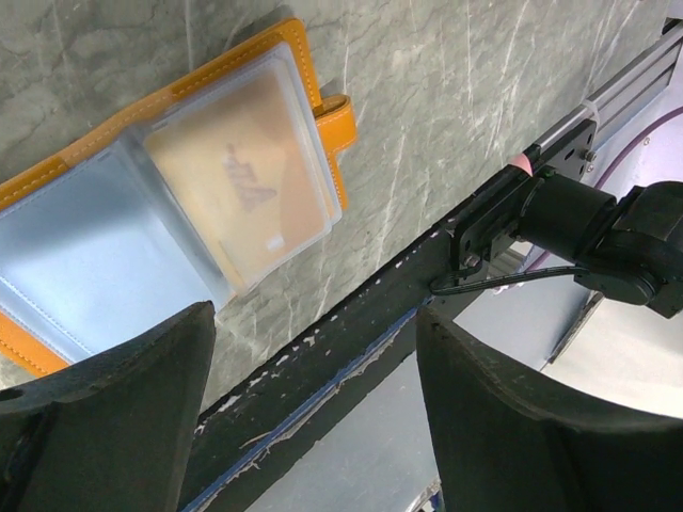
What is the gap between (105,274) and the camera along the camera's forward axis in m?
0.17

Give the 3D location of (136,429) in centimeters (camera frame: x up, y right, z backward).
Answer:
(-3.4, -4.0, -8.9)

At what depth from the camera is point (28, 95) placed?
0.444 feet

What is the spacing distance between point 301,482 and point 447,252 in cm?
22.6

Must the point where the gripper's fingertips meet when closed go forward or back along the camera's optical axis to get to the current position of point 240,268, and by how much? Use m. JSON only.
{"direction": "forward", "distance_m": 0.062}

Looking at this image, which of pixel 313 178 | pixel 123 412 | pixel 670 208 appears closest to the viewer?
pixel 123 412

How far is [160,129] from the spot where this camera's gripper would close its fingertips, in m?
0.08

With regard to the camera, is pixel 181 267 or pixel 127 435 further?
pixel 181 267

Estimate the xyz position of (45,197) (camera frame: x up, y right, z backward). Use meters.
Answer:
(0.019, -0.094, -0.144)

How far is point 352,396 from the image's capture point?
0.36m

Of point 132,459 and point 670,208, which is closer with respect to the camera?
point 132,459

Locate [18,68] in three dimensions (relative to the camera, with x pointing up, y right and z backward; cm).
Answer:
(5.4, -9.4, -13.1)

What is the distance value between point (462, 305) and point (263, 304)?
0.788ft

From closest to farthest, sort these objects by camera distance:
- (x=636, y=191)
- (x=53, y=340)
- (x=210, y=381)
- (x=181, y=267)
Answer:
1. (x=53, y=340)
2. (x=181, y=267)
3. (x=210, y=381)
4. (x=636, y=191)

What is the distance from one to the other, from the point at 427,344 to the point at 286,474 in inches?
10.87

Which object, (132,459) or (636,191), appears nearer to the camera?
(132,459)

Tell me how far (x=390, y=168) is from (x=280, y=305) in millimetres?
101

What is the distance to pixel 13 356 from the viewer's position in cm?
16.4

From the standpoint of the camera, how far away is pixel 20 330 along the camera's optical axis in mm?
159

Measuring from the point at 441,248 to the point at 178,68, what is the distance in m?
0.24

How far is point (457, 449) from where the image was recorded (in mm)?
100

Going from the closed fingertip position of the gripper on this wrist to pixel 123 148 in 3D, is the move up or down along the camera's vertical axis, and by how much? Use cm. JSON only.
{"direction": "up", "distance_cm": 5.5}

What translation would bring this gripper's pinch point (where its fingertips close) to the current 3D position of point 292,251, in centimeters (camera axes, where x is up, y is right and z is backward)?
(2.1, -1.5, -7.8)

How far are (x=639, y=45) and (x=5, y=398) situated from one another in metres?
0.54

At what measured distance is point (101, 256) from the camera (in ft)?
0.54

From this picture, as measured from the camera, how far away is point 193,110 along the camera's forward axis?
15.9 cm

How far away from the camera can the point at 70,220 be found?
0.500ft
